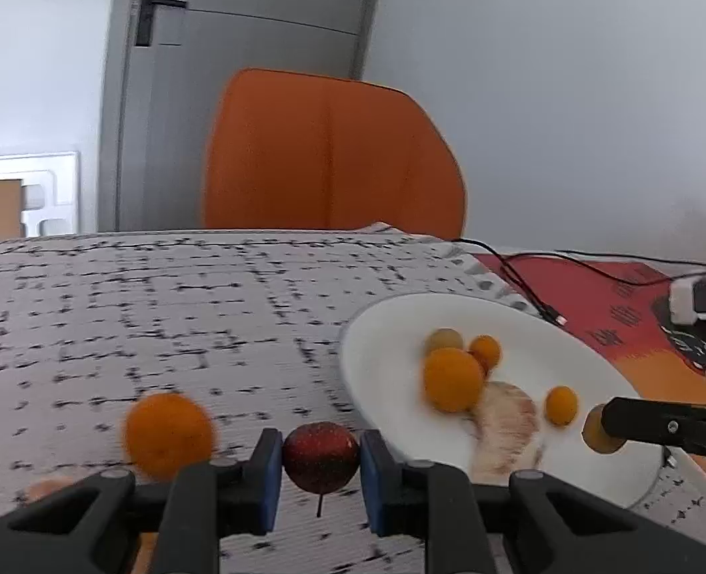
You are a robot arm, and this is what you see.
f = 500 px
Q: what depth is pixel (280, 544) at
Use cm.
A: The camera is separated from pixel (280, 544) by 19.3 cm.
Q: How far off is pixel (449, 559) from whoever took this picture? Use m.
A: In camera coordinates, pixel (449, 559) has a depth of 0.065 m.
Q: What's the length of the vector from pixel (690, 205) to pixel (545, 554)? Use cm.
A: The distance of pixel (690, 205) from pixel (545, 554) is about 90.9 cm.
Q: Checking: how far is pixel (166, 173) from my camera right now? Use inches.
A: The camera sees pixel (166, 173) at a depth of 61.9 in.
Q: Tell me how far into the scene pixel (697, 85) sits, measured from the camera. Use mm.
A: Pixel (697, 85) is at a depth of 689 mm.
